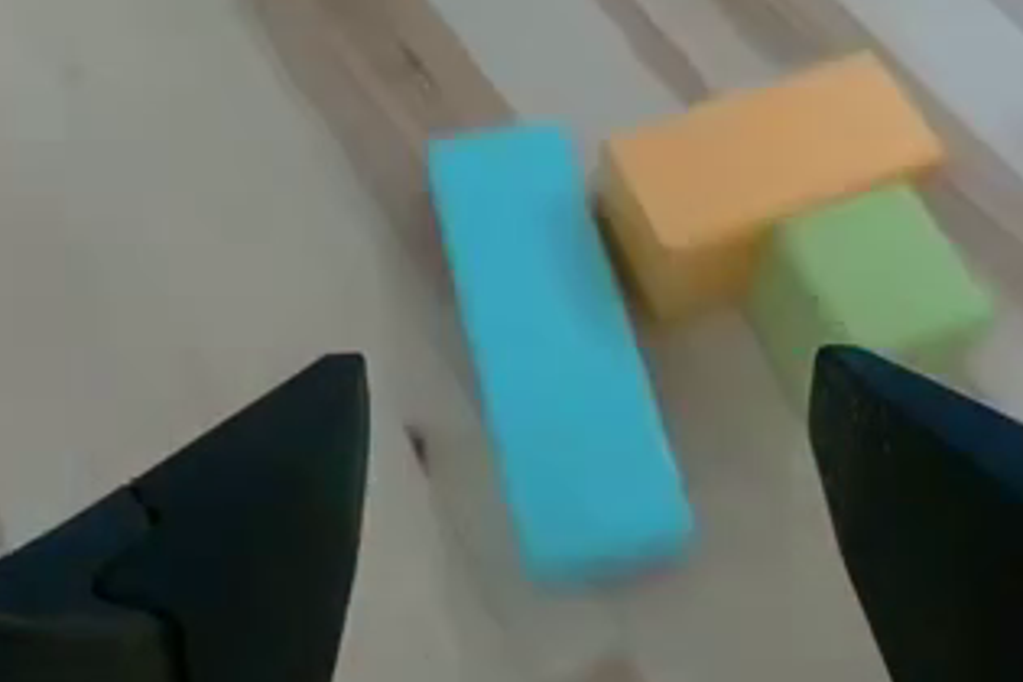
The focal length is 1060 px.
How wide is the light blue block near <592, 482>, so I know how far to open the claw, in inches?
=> about 1.2in
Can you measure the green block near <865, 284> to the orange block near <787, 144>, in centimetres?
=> about 3.2cm
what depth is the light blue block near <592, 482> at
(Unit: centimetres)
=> about 18.0cm
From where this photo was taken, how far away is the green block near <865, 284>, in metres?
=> about 0.184m
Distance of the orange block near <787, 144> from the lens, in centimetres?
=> about 20.0cm
